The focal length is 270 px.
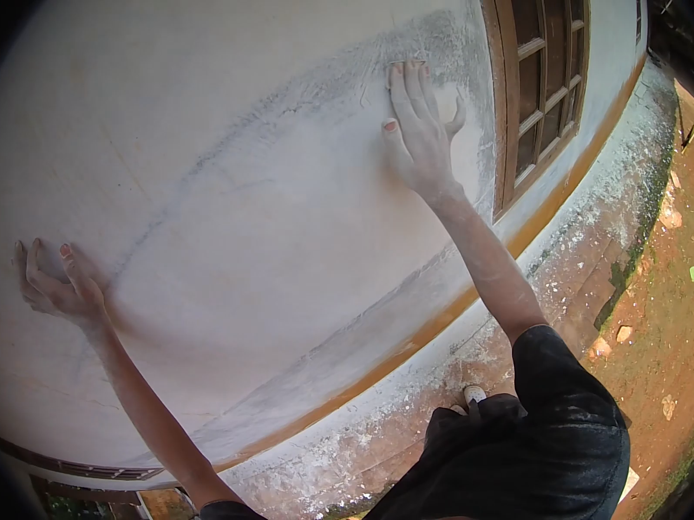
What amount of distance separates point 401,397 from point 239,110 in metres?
1.583

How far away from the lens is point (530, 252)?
1.375 metres

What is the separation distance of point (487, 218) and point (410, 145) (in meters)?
0.546

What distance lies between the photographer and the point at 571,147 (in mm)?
791

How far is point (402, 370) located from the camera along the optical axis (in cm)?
144.8

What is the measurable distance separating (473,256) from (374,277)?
0.799 feet

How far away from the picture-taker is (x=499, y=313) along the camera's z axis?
33.7 centimetres

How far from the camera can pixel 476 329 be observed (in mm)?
1362

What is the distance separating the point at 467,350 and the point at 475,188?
1.114 m

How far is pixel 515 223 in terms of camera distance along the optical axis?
0.901 meters

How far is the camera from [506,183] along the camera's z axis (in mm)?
635

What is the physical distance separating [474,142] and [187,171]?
473mm

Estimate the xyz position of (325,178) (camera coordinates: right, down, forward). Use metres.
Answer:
(-0.027, -0.100, 0.317)

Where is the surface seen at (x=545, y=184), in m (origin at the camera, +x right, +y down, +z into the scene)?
(0.827, -0.319, 0.851)

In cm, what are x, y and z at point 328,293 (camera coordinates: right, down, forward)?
(-3.5, 6.1, 49.1)

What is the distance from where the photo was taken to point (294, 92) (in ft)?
0.726

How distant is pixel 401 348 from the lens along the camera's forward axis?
1154 millimetres
